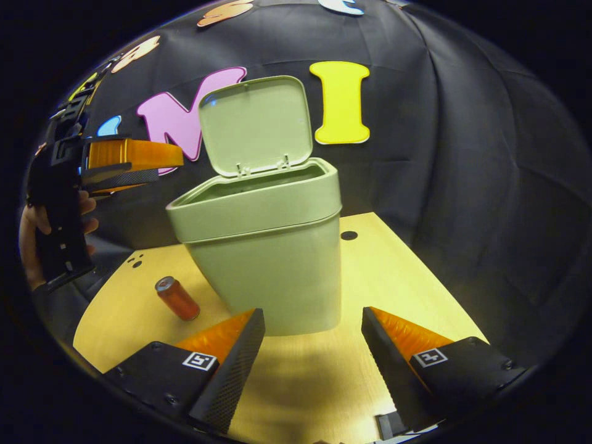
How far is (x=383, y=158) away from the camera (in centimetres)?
53.9

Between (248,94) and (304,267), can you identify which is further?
(248,94)

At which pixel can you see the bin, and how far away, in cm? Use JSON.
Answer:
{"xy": [266, 246], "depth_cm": 19.3}

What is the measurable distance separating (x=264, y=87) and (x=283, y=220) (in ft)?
0.905

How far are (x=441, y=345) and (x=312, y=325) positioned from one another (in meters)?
0.243

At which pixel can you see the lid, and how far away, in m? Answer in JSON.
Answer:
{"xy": [254, 123], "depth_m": 0.301}

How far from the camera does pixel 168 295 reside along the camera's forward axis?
30.6 centimetres

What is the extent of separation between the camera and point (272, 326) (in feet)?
0.893

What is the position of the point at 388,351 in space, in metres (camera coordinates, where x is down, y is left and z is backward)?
(0.075, -0.047, -0.073)

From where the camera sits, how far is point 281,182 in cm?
35.8

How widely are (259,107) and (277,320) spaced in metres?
0.389

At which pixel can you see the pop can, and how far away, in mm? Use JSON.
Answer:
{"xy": [177, 298], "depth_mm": 319}

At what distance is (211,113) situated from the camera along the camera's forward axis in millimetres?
280

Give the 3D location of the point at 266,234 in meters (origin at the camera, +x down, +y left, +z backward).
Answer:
(0.013, 0.028, -0.186)

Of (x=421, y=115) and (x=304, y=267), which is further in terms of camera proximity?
(x=421, y=115)

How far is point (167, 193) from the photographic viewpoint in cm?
55.6

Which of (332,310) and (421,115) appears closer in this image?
(332,310)

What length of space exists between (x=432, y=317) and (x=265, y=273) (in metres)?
0.298

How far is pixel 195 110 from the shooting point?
0.408m

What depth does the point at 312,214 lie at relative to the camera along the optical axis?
7.03 inches
